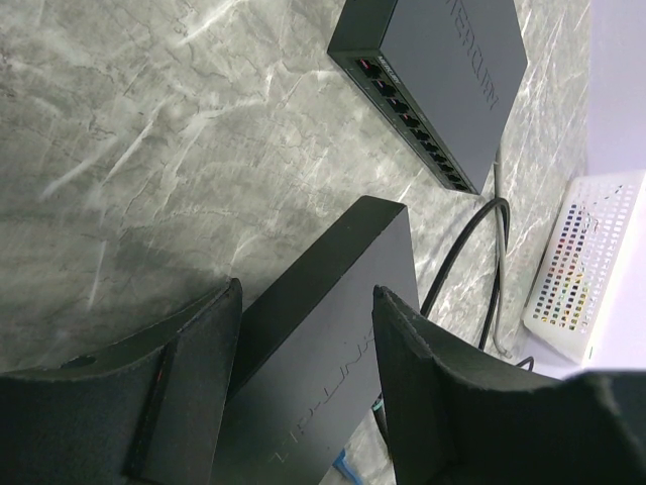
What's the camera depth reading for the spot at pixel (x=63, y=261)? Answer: 10.4 centimeters.
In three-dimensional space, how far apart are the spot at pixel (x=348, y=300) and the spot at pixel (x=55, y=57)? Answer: I'd say 12.9 centimeters.
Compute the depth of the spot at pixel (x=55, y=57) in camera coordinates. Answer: About 9.1 centimeters.
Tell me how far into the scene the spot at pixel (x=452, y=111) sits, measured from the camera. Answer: Roughly 20.2 centimeters.
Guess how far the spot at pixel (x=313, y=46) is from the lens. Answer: Depth: 15.1 centimeters.
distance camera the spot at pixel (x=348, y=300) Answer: 17.2 centimeters from the camera.
